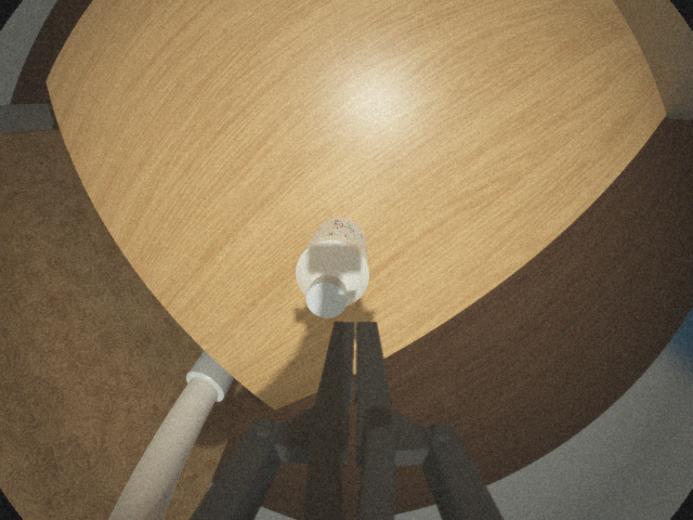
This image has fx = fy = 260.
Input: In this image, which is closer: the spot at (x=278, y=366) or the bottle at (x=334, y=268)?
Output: the bottle at (x=334, y=268)
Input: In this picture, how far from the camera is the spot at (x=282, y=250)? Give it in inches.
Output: 13.3 inches
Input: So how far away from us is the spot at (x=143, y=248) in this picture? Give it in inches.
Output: 13.6 inches
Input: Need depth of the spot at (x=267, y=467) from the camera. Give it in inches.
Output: 1.7 inches
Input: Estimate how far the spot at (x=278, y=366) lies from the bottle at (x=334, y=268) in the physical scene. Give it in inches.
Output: 11.5 inches
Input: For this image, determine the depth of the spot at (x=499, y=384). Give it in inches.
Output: 62.8 inches
